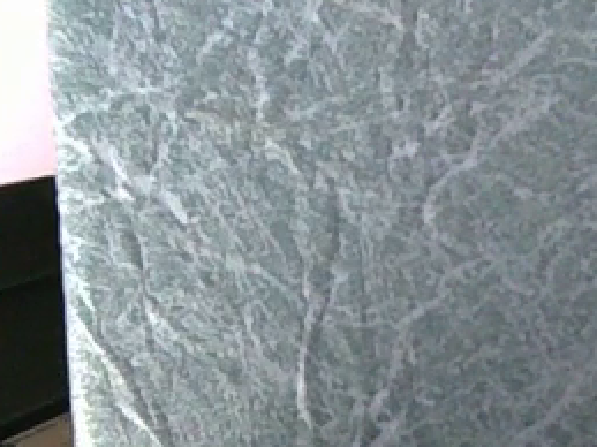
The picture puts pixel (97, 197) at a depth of 7.9 centimetres.
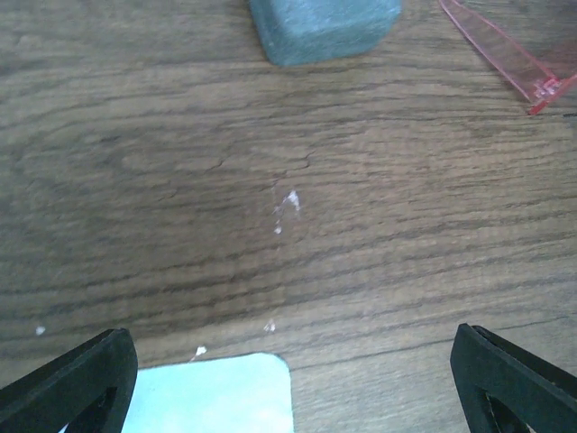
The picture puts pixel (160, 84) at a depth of 17.7 centimetres.
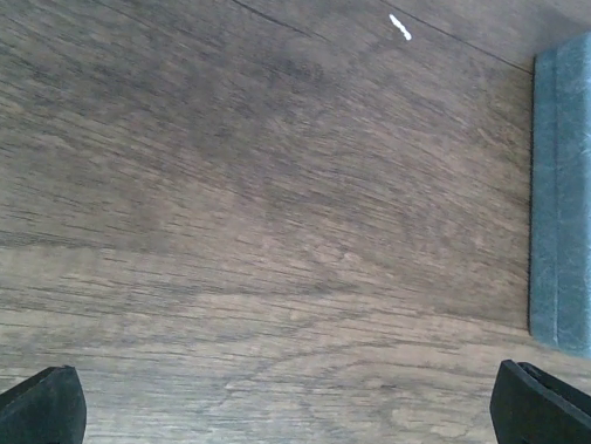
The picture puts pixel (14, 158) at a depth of 14.9 centimetres.
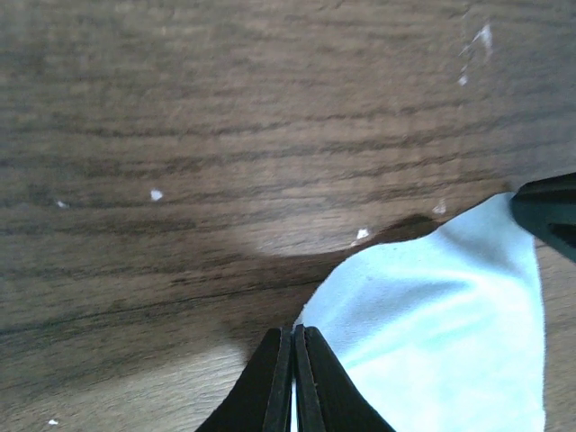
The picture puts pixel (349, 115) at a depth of 11.6 centimetres.
